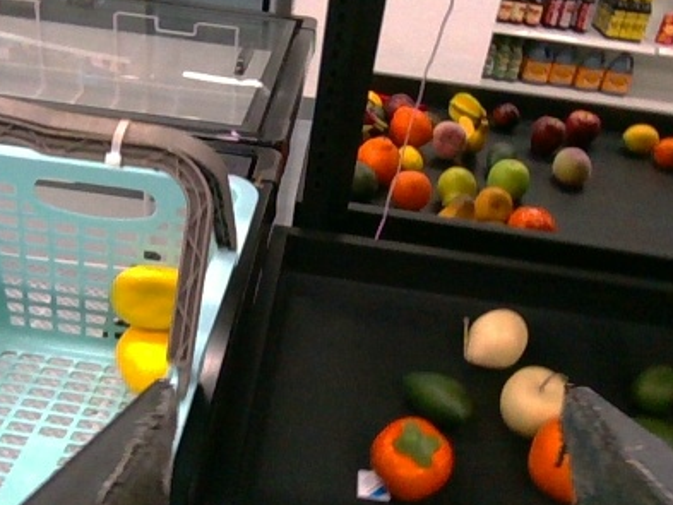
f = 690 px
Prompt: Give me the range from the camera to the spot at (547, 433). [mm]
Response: ~768 millimeters

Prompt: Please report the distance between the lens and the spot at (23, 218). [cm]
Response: ~57.3 centimeters

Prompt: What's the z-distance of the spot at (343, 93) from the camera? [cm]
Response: ~94.0 centimeters

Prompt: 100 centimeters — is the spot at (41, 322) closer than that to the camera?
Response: yes

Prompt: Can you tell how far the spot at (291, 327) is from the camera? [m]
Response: ~0.949 meters

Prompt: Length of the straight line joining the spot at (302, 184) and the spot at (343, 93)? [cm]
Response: ~21.9 centimeters

